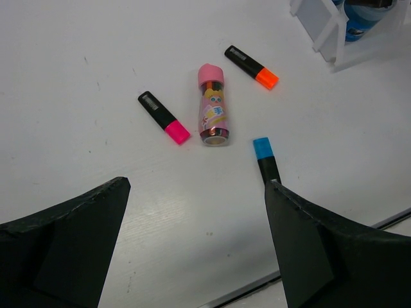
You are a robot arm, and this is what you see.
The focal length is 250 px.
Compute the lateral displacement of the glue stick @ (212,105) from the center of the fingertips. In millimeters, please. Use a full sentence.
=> The lateral offset of the glue stick @ (212,105) from the gripper fingertips is 14 mm right.
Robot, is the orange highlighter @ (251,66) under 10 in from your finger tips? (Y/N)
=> N
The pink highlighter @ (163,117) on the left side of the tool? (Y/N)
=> Y
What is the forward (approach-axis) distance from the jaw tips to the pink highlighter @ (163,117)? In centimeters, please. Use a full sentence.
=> Counting only the direction the gripper points, the pink highlighter @ (163,117) is ahead of the jaw tips by 21.6 cm.
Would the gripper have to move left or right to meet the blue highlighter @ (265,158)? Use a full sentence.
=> The side of the gripper that the blue highlighter @ (265,158) is on is the right.
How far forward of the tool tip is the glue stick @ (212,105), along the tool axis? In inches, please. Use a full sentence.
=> The glue stick @ (212,105) lies ahead of the gripper tips, along the gripper axis, by 8.4 in.
